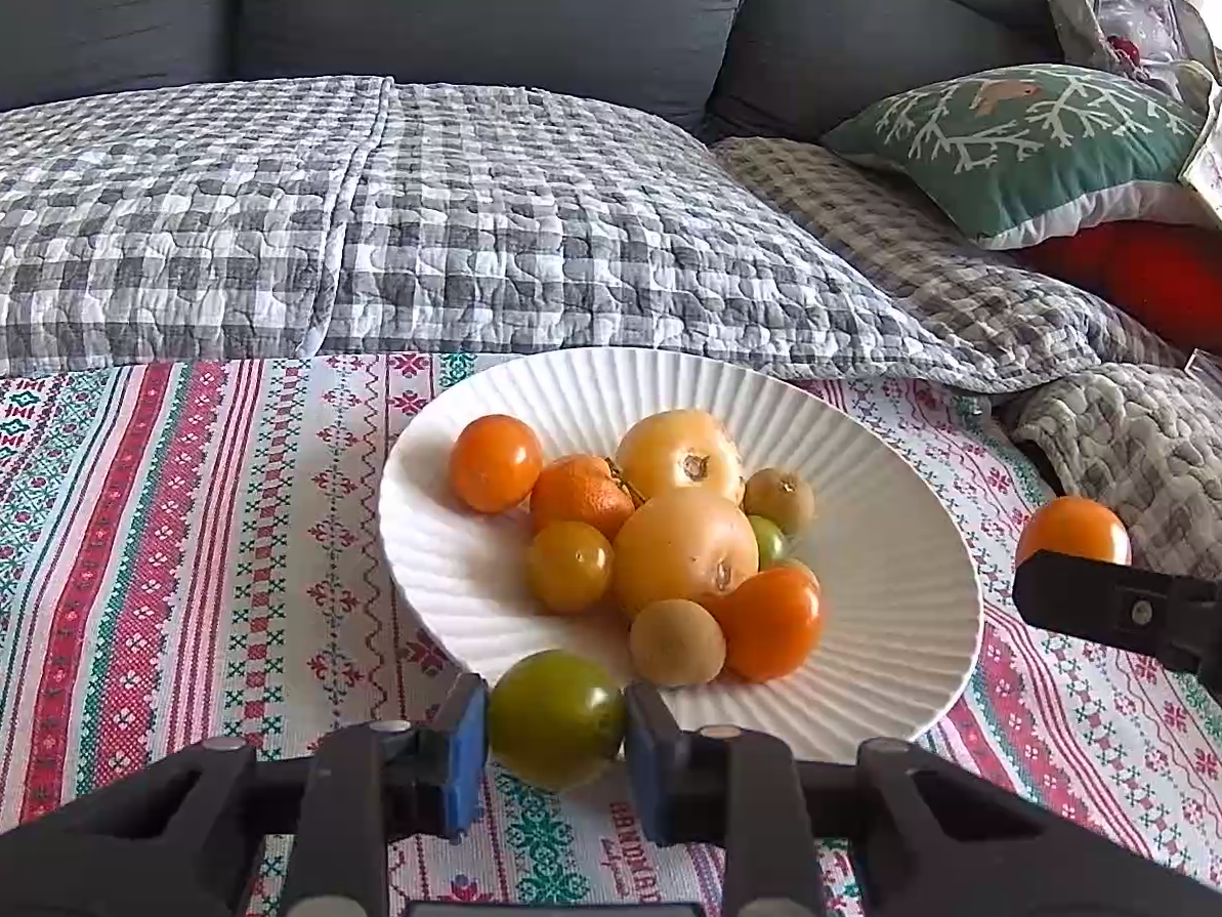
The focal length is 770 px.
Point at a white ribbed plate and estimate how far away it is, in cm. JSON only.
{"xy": [897, 649], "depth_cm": 23.5}
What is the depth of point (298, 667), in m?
0.225
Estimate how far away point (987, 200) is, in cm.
47.2
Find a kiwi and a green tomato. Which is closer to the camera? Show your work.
Kiwi: pixel (676, 643), depth ≈ 21.5 cm
Green tomato: pixel (556, 717), depth ≈ 13.9 cm
Compare the depths: 13.9 < 21.5
Closer: green tomato
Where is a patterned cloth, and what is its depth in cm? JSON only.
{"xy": [15, 593], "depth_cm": 22.4}
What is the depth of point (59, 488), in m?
0.272
